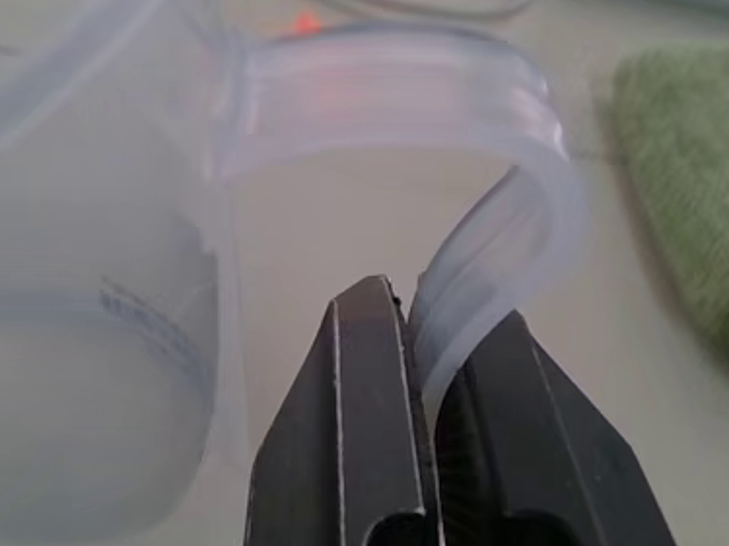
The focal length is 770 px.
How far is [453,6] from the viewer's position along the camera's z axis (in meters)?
0.331

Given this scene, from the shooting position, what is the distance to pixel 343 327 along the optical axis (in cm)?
7.6

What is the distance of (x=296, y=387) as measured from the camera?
7.1 cm

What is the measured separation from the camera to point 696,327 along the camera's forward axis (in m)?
0.237

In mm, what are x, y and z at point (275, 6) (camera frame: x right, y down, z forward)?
(-34, -100, 284)

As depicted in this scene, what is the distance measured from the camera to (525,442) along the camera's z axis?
6.5 centimetres

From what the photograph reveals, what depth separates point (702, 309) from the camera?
22.9 cm

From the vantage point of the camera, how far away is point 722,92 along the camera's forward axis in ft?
0.918

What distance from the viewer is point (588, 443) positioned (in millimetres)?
66

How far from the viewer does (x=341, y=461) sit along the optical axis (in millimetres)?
62

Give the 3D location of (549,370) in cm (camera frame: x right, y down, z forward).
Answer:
(1.6, 0.9, 7.0)

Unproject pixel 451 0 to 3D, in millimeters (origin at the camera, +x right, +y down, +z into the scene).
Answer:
(38, -118, 333)
